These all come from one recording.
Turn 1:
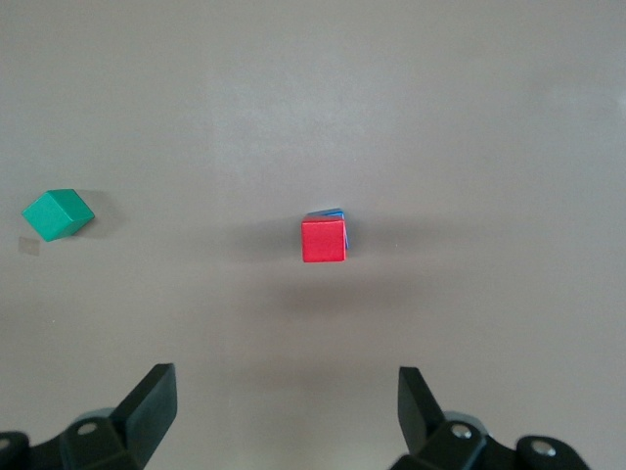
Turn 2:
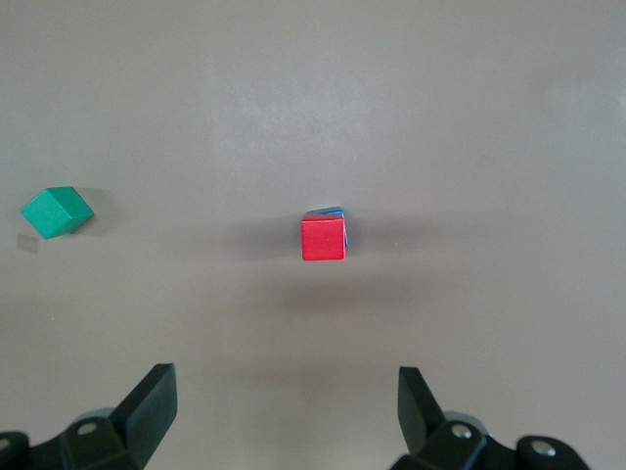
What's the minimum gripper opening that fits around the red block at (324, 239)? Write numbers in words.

two inches

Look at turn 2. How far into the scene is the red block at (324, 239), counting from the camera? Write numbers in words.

seventeen inches

